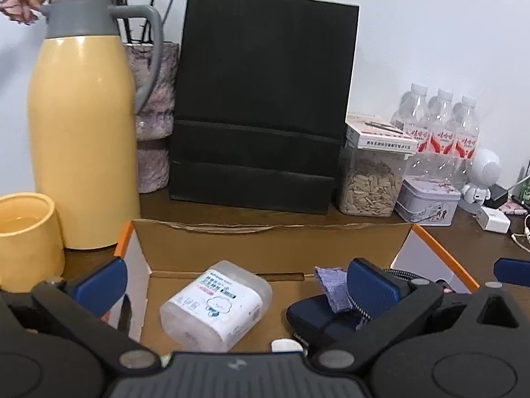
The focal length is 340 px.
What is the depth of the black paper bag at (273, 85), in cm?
49.1
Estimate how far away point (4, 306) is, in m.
0.07
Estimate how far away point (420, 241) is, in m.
0.35
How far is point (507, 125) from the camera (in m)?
0.57
